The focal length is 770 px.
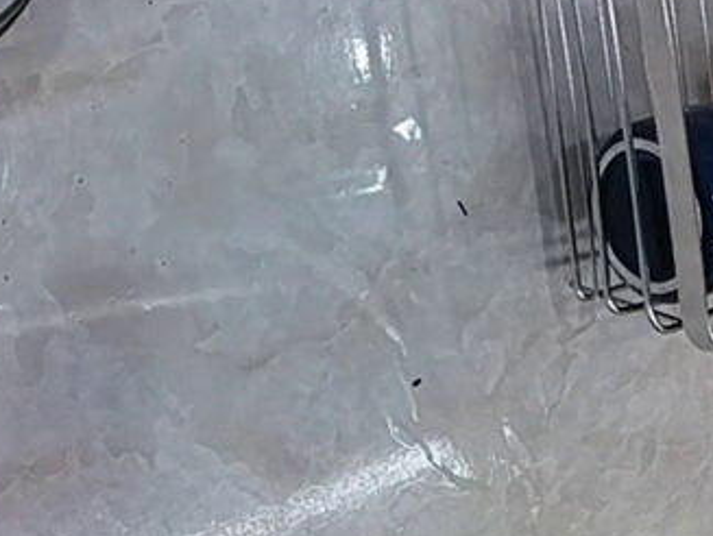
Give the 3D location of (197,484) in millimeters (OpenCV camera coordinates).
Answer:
(-66, 89, 304)

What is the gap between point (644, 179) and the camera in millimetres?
328

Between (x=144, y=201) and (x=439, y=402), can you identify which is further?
(x=439, y=402)

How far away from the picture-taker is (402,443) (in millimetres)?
347

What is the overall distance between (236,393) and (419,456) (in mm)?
95

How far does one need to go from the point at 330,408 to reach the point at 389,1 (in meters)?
0.183

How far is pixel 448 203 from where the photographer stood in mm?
352

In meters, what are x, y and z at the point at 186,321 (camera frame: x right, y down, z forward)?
(-0.067, 0.021, 0.300)

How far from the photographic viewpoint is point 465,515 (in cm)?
36.6

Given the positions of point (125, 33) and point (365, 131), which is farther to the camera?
point (365, 131)

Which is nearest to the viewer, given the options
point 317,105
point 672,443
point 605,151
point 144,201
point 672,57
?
point 672,57

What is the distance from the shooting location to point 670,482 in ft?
1.435

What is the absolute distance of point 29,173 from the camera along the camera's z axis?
0.882 feet

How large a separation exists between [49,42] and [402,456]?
0.233m

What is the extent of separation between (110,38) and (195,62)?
36mm

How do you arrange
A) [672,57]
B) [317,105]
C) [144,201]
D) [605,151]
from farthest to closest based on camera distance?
[605,151] → [317,105] → [144,201] → [672,57]

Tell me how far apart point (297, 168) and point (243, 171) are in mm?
24

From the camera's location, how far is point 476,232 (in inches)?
14.20

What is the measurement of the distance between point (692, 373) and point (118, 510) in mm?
339

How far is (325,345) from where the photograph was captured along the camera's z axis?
32.7 centimetres

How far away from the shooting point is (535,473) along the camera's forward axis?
0.385 metres

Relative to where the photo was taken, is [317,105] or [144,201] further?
[317,105]

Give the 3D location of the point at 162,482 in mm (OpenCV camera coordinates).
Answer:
(-79, 86, 297)
